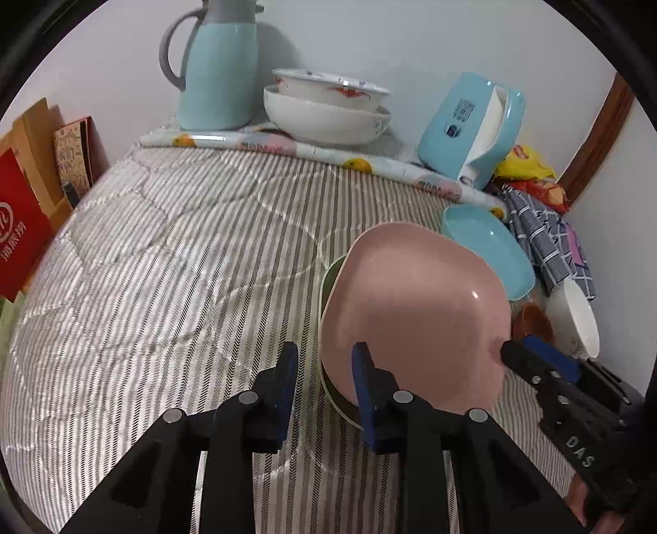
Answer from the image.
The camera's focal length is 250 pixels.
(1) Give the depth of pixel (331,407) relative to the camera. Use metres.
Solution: About 0.158m from the camera.
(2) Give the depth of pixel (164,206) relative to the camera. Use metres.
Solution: About 0.222m from the camera.
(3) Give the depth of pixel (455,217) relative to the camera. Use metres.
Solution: About 0.284m from the camera.
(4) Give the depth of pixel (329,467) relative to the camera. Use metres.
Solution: About 0.134m from the camera.
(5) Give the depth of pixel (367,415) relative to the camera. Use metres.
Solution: About 0.076m from the camera.
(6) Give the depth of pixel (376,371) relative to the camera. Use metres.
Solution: About 0.096m from the camera.
